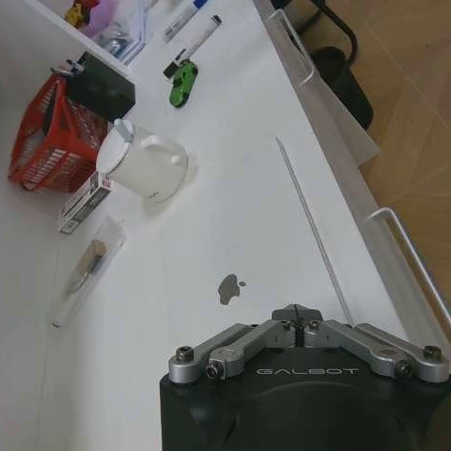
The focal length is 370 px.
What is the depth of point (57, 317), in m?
0.625
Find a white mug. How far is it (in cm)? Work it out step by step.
Pixel: (150, 163)
Endpoints: (103, 143), (182, 183)
Size in the image = sqrt((182 - 103)**2 + (183 - 143)**2) = 89 px
Physical size ~ 12.0 cm
Distance = focal length * physical size / size in the image = 370 * 12.0 / 89 = 49.9 cm
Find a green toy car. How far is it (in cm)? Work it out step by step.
Pixel: (182, 83)
Endpoints: (174, 106), (190, 61)
Size in the image = sqrt((190 - 174)**2 + (106 - 61)**2) = 48 px
Physical size ~ 8.2 cm
Distance = focal length * physical size / size in the image = 370 * 8.2 / 48 = 63.2 cm
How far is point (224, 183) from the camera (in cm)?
46.7
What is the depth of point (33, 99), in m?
0.831
